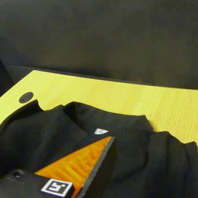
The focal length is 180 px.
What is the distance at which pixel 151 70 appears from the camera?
1.365 feet

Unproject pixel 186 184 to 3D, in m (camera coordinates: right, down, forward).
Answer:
(0.098, 0.127, 0.191)

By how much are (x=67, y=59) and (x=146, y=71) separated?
0.820 ft

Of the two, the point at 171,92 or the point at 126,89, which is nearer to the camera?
the point at 171,92

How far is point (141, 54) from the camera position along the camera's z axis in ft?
1.324

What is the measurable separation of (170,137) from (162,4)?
279mm

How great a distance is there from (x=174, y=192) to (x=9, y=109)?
1.529ft

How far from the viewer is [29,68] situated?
713mm

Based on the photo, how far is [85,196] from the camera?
8.4 centimetres

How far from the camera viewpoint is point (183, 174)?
204mm

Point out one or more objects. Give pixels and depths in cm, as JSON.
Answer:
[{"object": "folded black garment", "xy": [136, 174], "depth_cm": 21.5}]

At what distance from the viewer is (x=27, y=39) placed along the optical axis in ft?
1.975

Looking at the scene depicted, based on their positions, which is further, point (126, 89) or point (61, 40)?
point (61, 40)

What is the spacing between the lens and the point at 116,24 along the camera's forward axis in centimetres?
38.6

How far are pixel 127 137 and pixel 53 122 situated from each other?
0.146 m

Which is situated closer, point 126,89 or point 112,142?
point 112,142

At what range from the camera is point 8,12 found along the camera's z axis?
0.590m

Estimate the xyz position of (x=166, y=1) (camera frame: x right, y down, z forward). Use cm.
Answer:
(11.9, -21.2, 29.1)
